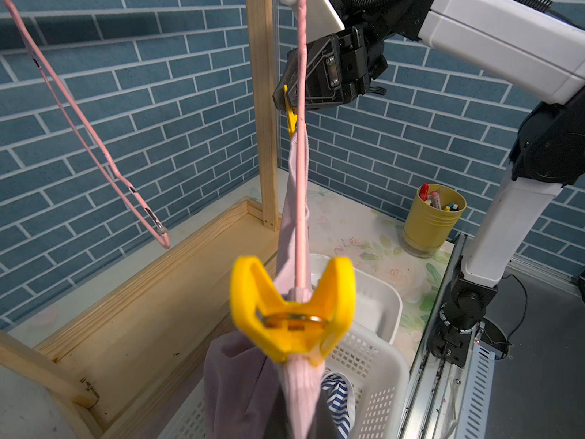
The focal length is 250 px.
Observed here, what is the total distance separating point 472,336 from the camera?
51.5 cm

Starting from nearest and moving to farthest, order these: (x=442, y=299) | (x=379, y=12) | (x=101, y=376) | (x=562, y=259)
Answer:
(x=379, y=12) < (x=101, y=376) < (x=442, y=299) < (x=562, y=259)

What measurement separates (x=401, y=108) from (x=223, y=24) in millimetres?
522

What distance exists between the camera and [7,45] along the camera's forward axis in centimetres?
41.5

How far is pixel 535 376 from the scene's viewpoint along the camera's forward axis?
0.46m

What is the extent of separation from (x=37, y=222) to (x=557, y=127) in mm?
857

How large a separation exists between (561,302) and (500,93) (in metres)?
0.50

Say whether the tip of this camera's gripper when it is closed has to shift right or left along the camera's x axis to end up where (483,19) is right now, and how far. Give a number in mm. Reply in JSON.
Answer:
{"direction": "right", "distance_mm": 196}

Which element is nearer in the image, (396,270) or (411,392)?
(411,392)

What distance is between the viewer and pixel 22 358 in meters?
0.30

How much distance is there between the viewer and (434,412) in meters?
0.42

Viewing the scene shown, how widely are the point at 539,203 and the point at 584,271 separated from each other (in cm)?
52.3

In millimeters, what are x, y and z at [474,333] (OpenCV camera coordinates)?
(406, 238, 521)

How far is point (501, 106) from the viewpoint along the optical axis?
0.57 meters

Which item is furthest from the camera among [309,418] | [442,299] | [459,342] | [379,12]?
[442,299]

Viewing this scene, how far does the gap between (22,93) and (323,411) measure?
0.65m

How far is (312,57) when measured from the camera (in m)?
0.25

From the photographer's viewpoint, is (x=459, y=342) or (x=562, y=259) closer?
(x=459, y=342)

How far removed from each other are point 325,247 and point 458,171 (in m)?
0.42

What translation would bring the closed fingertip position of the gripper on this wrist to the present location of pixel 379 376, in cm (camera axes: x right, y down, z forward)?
(15.1, 20.3, 32.1)

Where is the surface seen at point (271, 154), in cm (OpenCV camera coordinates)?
(-5.0, -14.0, 59.3)

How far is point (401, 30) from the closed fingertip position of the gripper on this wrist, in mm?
348

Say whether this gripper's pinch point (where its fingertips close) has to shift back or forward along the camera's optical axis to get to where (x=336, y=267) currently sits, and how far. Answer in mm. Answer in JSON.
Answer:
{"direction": "back", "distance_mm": 22}

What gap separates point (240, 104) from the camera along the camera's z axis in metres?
0.83

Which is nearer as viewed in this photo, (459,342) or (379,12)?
(379,12)

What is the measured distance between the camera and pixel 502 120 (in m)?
0.58

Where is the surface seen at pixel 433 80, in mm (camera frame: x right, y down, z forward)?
(353, -322, 625)
